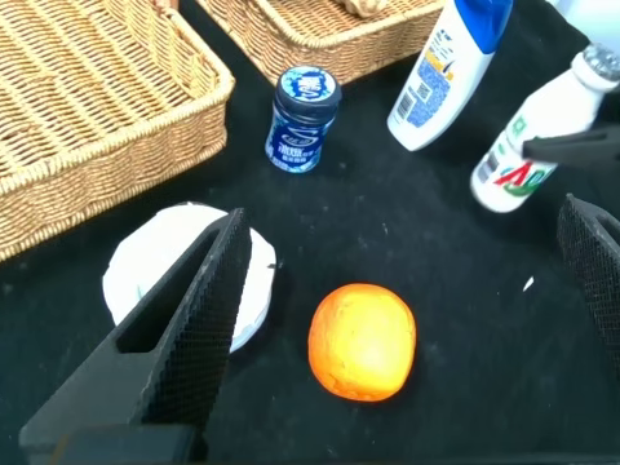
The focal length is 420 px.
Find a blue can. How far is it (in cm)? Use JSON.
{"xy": [308, 89], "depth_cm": 31.2}
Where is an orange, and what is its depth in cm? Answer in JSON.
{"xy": [362, 330], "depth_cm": 25.3}
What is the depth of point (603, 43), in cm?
68.0
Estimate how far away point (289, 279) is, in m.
0.32
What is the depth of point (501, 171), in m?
0.34
